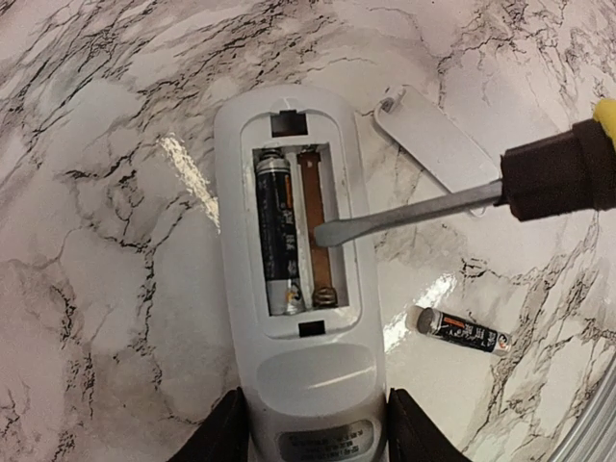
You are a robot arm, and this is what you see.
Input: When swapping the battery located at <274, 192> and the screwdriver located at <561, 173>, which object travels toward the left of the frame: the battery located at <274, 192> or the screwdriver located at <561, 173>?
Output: the screwdriver
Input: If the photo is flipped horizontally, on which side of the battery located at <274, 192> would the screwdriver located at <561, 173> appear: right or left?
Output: left
